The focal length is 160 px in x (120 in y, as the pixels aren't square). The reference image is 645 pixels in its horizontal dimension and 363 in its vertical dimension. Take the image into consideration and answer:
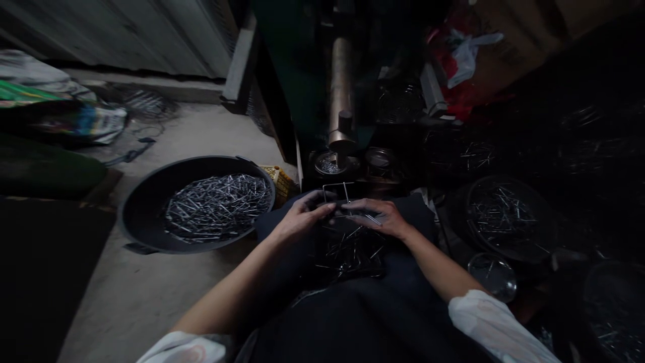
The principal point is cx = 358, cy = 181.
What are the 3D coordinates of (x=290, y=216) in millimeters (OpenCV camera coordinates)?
(-117, 81, 273)

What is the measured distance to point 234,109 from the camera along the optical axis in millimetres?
272

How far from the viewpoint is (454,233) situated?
64.7 cm

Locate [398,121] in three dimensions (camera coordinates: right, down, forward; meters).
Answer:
(0.137, -0.264, 0.528)

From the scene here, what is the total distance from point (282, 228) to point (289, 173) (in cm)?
82.9

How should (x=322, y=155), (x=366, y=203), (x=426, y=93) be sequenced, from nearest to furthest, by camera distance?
(x=366, y=203) < (x=426, y=93) < (x=322, y=155)

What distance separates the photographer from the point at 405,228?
309mm

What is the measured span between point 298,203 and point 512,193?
0.79m

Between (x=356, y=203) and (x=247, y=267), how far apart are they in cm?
21.9

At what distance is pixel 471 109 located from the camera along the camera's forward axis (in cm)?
70.4

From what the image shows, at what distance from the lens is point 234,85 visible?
271mm

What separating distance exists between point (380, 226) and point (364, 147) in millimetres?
577

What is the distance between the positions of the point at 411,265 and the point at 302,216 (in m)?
0.30

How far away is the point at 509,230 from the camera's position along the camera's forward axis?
1.784 ft

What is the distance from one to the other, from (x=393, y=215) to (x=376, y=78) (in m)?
0.48

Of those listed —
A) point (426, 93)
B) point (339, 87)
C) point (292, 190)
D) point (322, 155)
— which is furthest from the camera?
point (292, 190)

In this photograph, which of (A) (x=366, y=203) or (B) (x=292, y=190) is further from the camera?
(B) (x=292, y=190)

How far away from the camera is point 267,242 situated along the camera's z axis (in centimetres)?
25.9

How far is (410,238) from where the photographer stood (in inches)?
12.18

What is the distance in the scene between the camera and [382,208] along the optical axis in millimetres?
292

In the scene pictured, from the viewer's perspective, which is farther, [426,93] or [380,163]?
[380,163]

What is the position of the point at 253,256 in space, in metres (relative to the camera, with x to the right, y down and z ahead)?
(-0.168, 0.160, 0.255)
